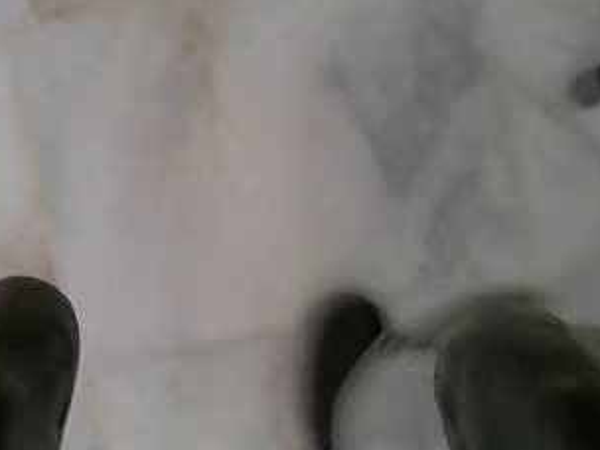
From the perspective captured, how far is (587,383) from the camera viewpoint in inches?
3.19

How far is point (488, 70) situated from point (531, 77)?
0.110 ft

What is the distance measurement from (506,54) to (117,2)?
300mm

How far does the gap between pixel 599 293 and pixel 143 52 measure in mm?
398

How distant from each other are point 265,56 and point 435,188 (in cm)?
16.5

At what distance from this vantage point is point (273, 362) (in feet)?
2.05

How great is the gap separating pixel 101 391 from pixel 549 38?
0.44m

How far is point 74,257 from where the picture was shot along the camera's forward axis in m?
0.62

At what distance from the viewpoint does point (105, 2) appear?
625 mm

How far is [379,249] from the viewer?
633 millimetres

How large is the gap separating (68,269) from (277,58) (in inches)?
9.06

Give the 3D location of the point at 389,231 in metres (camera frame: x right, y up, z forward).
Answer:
(0.067, -0.006, 0.635)

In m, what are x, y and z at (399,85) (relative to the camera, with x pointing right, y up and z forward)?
(0.074, 0.105, 0.639)

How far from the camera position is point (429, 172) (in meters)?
0.64

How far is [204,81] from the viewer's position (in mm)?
628

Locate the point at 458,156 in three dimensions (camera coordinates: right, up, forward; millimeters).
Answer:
(119, 51, 641)

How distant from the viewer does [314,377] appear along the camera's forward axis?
2.056ft

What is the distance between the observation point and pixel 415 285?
0.63 meters
